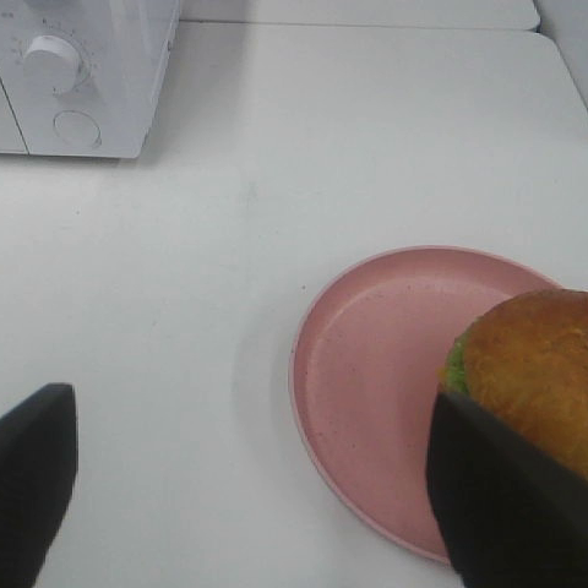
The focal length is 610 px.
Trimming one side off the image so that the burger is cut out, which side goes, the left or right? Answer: right
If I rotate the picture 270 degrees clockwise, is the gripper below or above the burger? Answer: below
